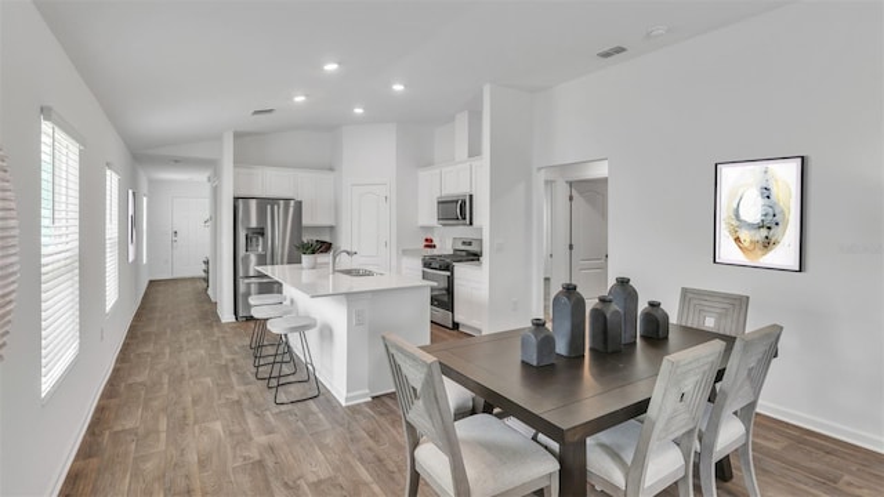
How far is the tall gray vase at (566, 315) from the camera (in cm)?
214.1
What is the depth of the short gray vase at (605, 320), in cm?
222.3
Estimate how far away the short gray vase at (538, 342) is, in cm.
204.1
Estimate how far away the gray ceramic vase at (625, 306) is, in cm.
238.1
